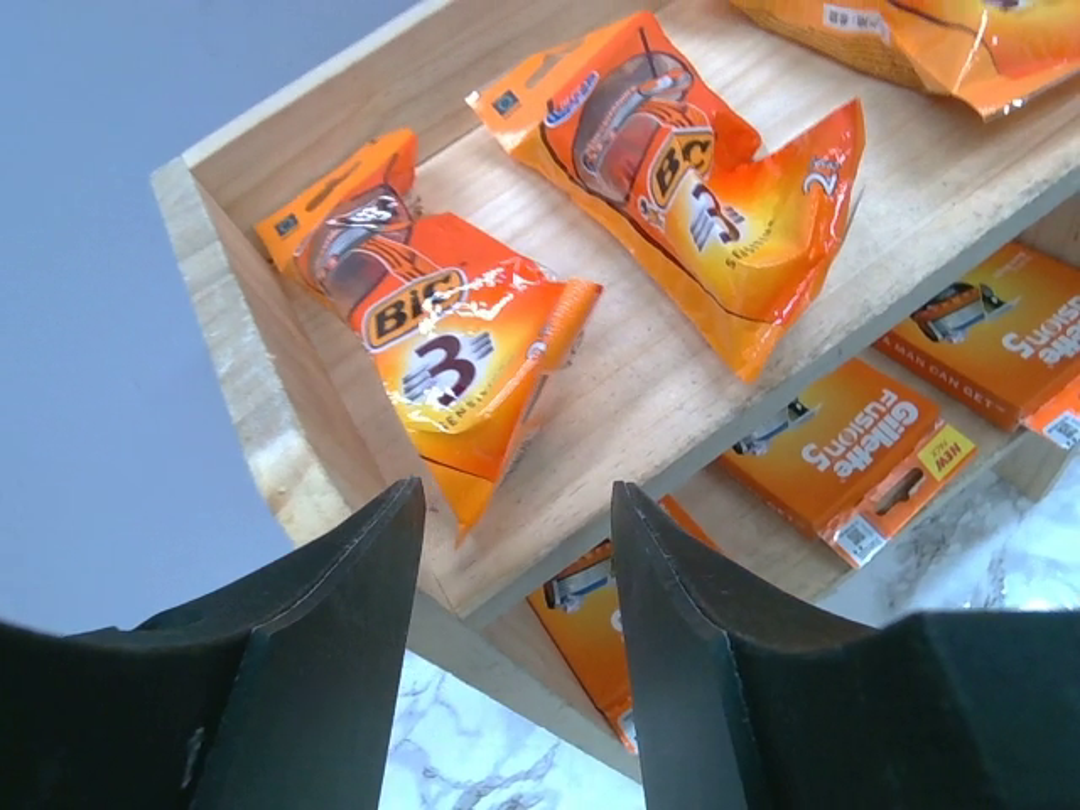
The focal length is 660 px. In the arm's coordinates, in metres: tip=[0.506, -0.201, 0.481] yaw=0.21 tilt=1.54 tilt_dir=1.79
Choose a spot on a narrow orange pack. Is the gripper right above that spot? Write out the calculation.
Narrow orange pack: pixel (610, 113)
Spot straight below the gripper: (553, 554)
Offset right in the picture ~ 0.032 m
Offset up in the picture ~ 0.133 m
Picture right, in the arm's axes = (cos(yaw), sin(yaw)) = (cos(0.21), sin(0.21)) = (0.978, 0.208)
Picture up, in the arm's axes = (-sin(yaw), cos(yaw)) = (-0.208, 0.978)
Move = offset right * picture right + offset up * picture up = 0.032 * (0.978, 0.208) + 0.133 * (-0.208, 0.978) = (0.004, 0.137) m
Goal = tip + move = (0.506, -0.201) + (0.004, 0.137) = (0.510, -0.064) m
Length of the move = sqrt(0.004**2 + 0.137**2) = 0.137 m
Lined up (within 0.02 m)? 0.137 >= 0.02, so no
